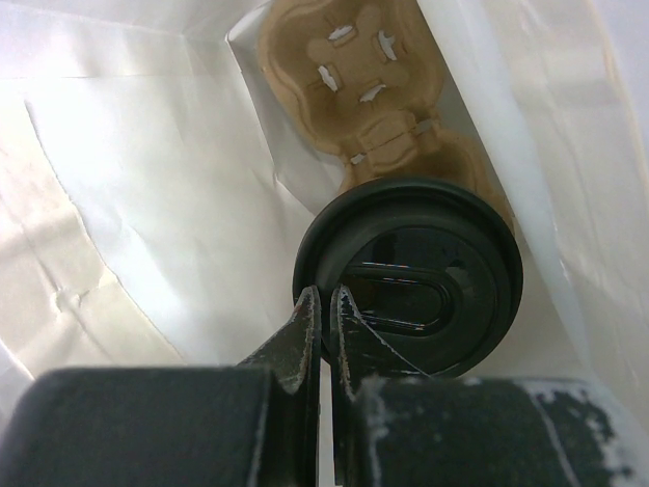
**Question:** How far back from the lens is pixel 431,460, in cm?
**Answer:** 2.9 centimeters.

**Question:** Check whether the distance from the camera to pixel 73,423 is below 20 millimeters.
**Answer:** Nope.

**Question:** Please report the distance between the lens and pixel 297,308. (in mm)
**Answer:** 117 millimeters.

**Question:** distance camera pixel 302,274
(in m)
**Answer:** 0.149 meters.

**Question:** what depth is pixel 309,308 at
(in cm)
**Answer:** 11.8 centimeters.

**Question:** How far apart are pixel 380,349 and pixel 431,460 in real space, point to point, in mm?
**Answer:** 60 millimeters.

